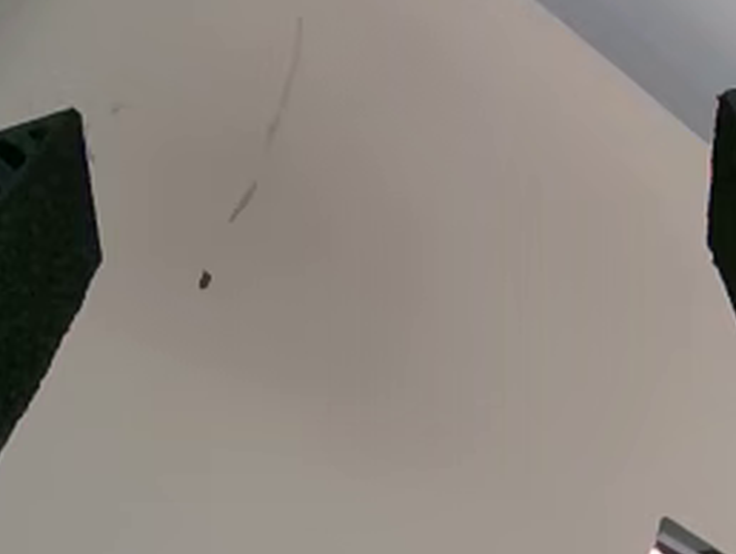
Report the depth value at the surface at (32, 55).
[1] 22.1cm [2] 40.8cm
2

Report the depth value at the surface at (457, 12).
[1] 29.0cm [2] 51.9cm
2

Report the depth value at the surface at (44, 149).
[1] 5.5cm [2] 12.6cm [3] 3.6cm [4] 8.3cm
2

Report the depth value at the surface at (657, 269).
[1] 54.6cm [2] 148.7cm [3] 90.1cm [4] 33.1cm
1

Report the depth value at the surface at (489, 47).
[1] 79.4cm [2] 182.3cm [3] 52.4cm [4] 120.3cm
3

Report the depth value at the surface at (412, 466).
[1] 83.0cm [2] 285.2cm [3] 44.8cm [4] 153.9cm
3

